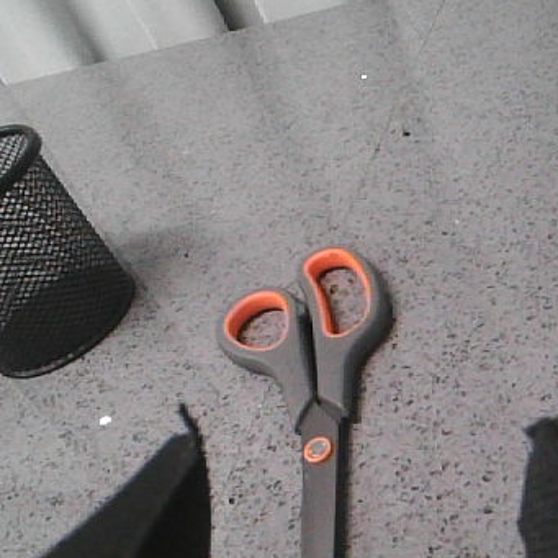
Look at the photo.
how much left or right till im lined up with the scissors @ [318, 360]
20 mm left
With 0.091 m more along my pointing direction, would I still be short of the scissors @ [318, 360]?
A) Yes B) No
A) Yes
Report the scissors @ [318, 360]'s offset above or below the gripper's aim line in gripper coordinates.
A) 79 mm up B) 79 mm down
B) 79 mm down
